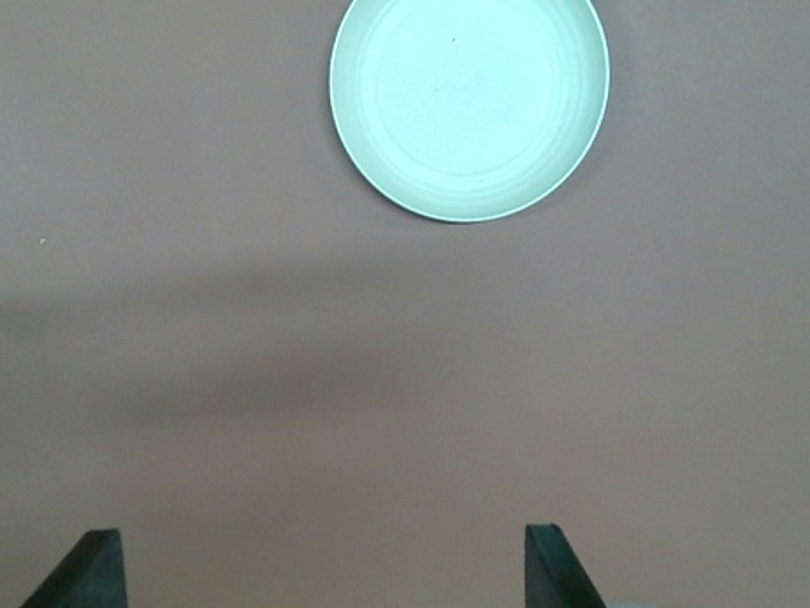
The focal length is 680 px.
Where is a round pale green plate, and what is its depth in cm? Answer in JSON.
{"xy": [468, 60], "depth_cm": 55.9}
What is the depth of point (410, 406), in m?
0.620
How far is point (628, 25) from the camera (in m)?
0.552
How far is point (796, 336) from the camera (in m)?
0.590
